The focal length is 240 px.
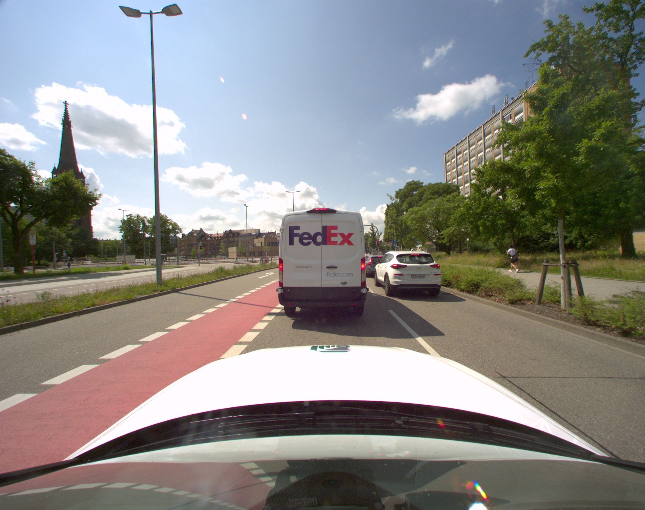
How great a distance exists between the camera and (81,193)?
23.9 meters

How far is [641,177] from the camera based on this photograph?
12.0 m

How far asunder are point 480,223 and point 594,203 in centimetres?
526

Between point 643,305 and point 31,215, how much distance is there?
37458 mm

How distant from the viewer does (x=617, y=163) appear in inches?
205

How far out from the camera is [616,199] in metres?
12.3

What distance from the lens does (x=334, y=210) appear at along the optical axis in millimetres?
5326

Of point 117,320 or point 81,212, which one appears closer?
point 117,320

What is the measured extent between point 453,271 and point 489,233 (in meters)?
8.23

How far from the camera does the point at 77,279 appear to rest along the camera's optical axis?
1875 cm

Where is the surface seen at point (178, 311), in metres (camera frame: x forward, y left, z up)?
(6.62, 4.09, -1.58)

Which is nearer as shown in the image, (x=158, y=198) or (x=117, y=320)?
(x=117, y=320)

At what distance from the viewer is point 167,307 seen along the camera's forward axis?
7180mm

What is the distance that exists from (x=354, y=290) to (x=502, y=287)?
18.4 ft

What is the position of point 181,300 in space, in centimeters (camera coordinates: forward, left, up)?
(814, 491, -158)

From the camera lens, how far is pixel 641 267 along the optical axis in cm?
933

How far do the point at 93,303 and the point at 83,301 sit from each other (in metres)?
0.21

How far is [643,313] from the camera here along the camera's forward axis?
3.79 metres

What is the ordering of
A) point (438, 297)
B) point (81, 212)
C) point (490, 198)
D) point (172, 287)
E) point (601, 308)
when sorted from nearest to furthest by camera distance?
point (601, 308), point (438, 297), point (172, 287), point (490, 198), point (81, 212)

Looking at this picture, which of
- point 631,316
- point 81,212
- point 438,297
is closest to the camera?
point 631,316

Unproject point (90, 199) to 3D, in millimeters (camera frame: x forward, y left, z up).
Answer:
(24332, 23837, 5399)

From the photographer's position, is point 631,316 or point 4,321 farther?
point 4,321

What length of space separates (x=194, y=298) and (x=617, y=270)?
16.8 m
